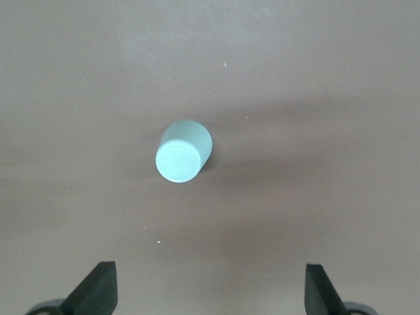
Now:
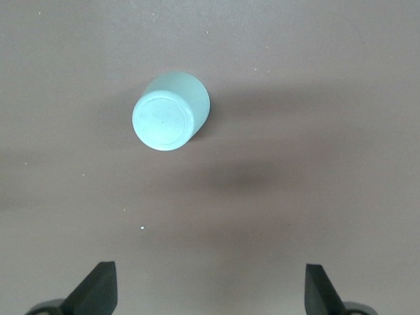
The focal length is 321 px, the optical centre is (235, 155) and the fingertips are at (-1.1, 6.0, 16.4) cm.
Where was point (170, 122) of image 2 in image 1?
[184, 162]
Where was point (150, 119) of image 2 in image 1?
[168, 160]
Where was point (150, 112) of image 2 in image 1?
[169, 155]
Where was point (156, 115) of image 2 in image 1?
[173, 157]
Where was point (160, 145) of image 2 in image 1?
[176, 179]
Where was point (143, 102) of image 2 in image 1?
[163, 147]
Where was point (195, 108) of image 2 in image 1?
[201, 150]
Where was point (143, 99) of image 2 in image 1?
[163, 146]
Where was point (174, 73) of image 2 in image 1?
[185, 122]
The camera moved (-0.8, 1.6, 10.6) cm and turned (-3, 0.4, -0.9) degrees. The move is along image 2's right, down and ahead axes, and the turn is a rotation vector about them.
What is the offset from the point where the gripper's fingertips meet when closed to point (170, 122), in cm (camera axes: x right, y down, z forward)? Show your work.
Same point in image 1: (184, 162)
Lens distortion: small
With the camera's turn undone = (184, 162) rotated by (3, -0.4, 0.9) degrees = (182, 144)
Disparity in y = 144 - 122 = 22 px
Pixels from centre = 144 - 155 = -11 px
Depth = (focal length * move down - pixels from centre * move ahead) / disparity = (321 * 1.6 - (-11) * 10.6) / 22 = (513.6 - (-116.6)) / 22 = 630.2 / 22 = 28.6 cm
Right of the camera = (x - centre x) * depth / focal length = (170 - 235) * 28.6 / 321 = -5.8 cm
Down from the camera = (y - centre y) * depth / focal length = (122 - 155) * 28.6 / 321 = -2.9 cm
From the fingertips = (right, down, depth) - fingertips = (-5.8, -2.9, 28.6) - (-1.1, 6.0, 16.4) = (-4.7, -8.9, 12.2) cm
Between the fingers? no
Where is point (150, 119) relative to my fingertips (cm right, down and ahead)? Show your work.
Same point in image 1: (168, 160)
Lens distortion: small
With the camera's turn undone = (168, 160) rotated by (3, -0.4, 0.9) degrees = (166, 142)
Disparity in y = 142 - 119 = 23 px
Pixels from centre = 142 - 155 = -13 px
Depth = (focal length * move down - pixels from centre * move ahead) / disparity = (321 * 1.6 - (-13) * 10.6) / 23 = (513.6 - (-137.8)) / 23 = 651.4 / 23 = 28.3 cm
Right of the camera = (x - centre x) * depth / focal length = (150 - 235) * 28.3 / 321 = -7.5 cm
Down from the camera = (y - centre y) * depth / focal length = (119 - 155) * 28.3 / 321 = -3.2 cm
From the fingertips = (right, down, depth) - fingertips = (-7.5, -3.2, 28.3) - (-1.1, 6.0, 16.4) = (-6.4, -9.2, 11.9) cm
Between the fingers? no
